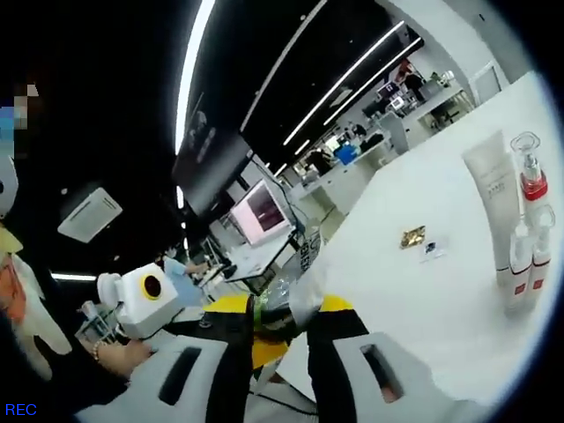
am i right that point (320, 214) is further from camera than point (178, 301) Yep.
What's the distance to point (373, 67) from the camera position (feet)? Around 11.7 ft.
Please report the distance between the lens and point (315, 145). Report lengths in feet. Around 16.5 ft.
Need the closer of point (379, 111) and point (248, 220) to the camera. Point (248, 220).
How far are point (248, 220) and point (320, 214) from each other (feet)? Around 10.4 ft.
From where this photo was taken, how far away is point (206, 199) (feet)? Around 2.9 ft.
